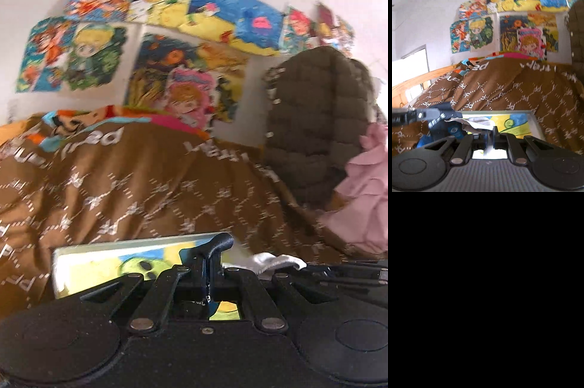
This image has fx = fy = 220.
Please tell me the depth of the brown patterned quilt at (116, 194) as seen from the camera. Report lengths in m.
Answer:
0.442
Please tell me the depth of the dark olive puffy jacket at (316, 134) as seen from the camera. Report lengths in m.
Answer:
0.700
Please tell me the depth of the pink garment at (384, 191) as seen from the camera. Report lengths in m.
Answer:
0.431
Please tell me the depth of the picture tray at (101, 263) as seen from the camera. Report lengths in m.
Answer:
0.332
